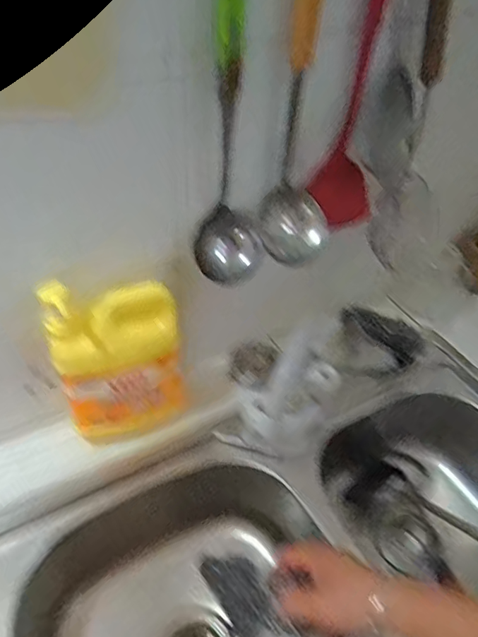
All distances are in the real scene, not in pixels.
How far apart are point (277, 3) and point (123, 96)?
0.581 feet

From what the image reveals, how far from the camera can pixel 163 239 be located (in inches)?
23.11

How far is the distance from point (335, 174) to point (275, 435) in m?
0.353

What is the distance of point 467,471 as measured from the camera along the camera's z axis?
795 mm

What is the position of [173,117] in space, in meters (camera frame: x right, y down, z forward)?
(-0.066, -0.203, 0.500)

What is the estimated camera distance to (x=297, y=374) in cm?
69.3

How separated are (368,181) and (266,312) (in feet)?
0.818

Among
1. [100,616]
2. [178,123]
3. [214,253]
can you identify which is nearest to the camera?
[178,123]

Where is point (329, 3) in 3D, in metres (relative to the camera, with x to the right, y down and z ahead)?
(0.097, -0.340, 0.533)

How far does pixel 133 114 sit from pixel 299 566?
0.477 m

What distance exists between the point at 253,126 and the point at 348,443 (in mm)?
490

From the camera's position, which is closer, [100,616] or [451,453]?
[100,616]

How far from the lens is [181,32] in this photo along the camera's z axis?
0.443 meters

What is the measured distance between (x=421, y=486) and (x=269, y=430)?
0.828 feet

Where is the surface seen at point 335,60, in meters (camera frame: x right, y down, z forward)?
(0.110, -0.295, 0.567)

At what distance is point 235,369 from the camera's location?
0.771 meters

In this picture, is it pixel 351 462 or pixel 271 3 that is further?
pixel 351 462

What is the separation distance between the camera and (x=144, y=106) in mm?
506

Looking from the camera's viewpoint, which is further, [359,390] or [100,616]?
[359,390]

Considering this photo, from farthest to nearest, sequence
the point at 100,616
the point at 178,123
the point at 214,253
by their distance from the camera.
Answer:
the point at 100,616 → the point at 214,253 → the point at 178,123

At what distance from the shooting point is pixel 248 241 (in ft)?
2.004

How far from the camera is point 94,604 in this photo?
688 millimetres

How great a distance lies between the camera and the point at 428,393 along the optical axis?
779 millimetres
